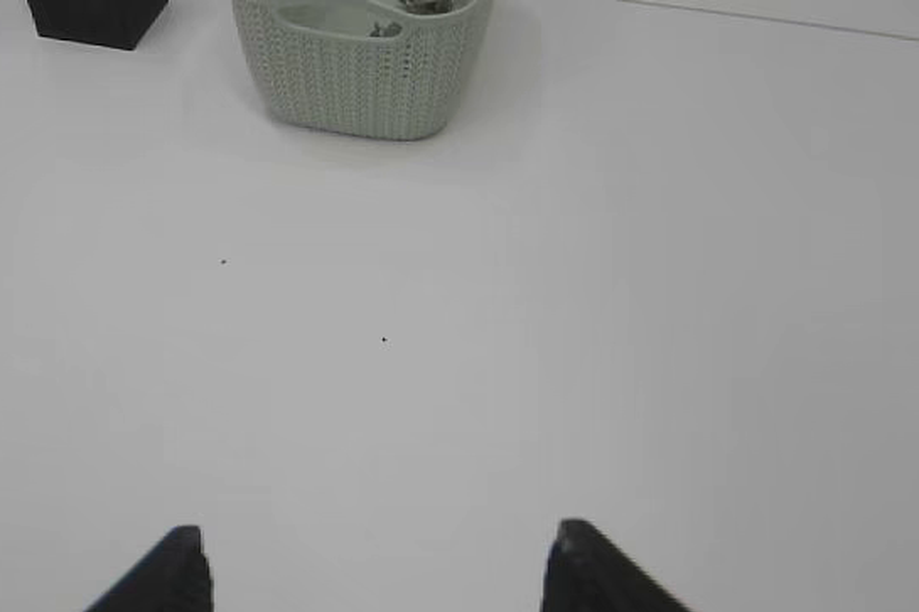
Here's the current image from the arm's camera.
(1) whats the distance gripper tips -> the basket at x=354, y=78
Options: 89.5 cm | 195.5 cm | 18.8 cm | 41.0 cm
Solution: 41.0 cm
